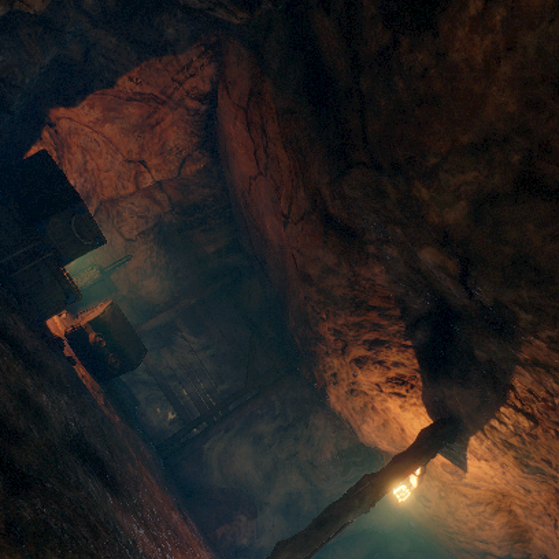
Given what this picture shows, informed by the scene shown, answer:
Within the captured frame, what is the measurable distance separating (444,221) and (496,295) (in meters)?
0.97

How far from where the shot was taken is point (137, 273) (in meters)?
12.7

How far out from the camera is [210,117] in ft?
32.7

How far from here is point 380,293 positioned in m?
6.97

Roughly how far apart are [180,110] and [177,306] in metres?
5.28

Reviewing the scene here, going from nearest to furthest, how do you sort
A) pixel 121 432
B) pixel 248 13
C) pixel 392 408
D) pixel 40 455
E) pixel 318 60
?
pixel 40 455
pixel 318 60
pixel 248 13
pixel 121 432
pixel 392 408

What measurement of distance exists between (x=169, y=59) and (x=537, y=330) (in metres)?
7.62

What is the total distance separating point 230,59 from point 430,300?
5318 millimetres

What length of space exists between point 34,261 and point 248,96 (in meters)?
4.57

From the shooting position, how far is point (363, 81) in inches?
187

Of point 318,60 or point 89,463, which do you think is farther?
point 318,60

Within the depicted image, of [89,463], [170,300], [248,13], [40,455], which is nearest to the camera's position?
[40,455]

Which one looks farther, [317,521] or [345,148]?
[317,521]

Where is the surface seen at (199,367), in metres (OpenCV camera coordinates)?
(-2.33, 2.57, 12.28)

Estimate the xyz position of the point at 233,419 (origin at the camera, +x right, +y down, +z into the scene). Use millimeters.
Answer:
(-1284, 3893, 11681)

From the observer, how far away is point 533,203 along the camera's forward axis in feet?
12.7

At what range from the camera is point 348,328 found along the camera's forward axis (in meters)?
7.92

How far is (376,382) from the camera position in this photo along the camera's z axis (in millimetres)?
8758

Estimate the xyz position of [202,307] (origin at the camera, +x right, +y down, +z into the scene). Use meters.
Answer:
(-2.33, 0.87, 12.90)

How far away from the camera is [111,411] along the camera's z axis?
8.38 meters

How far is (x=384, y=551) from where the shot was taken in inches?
594

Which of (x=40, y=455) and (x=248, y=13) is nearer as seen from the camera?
(x=40, y=455)

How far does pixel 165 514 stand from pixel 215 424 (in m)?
4.27
